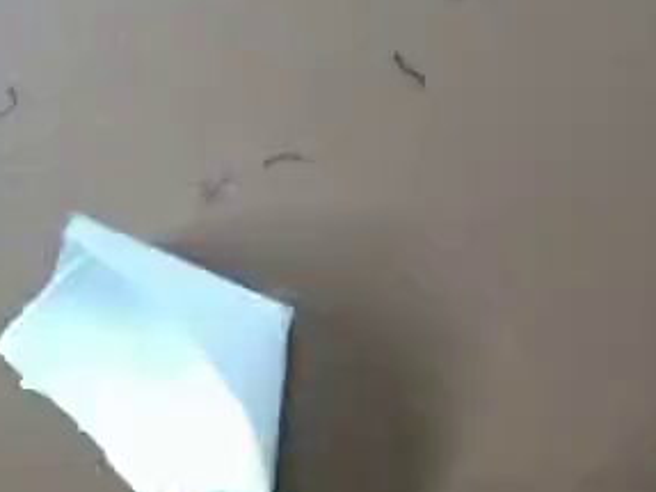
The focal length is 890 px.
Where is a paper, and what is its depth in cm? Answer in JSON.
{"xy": [158, 353], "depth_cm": 15.9}
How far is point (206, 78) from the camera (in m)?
0.163
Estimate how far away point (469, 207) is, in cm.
16.3
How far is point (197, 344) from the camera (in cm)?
14.8
